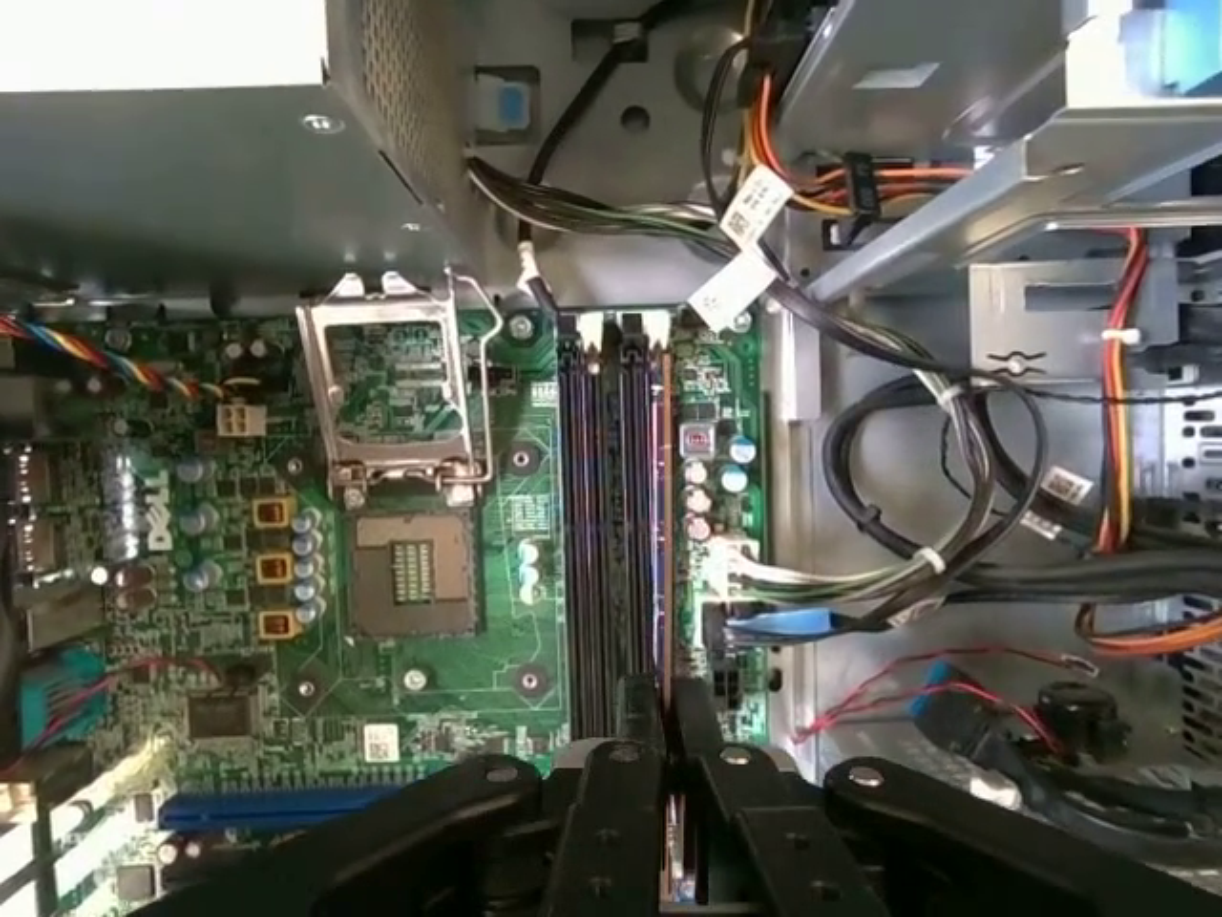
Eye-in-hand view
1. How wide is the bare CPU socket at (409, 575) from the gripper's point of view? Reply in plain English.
In reality, the bare CPU socket at (409, 575) is 4.0 centimeters wide.
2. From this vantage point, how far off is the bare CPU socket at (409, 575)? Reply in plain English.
From the viewpoint of this photo, the bare CPU socket at (409, 575) is 25.0 centimeters away.
